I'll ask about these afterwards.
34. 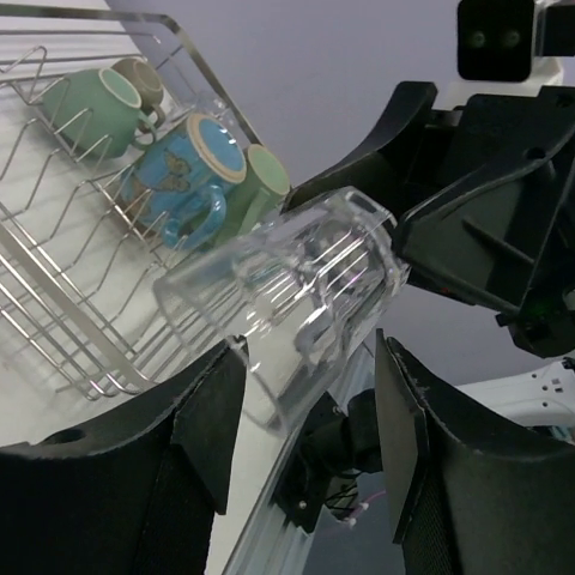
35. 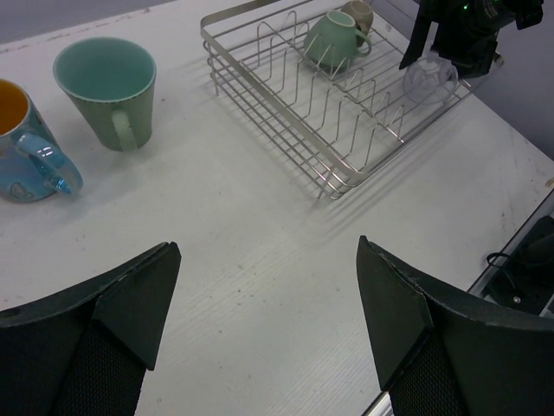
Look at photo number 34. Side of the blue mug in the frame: left.
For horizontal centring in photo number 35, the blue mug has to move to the right.
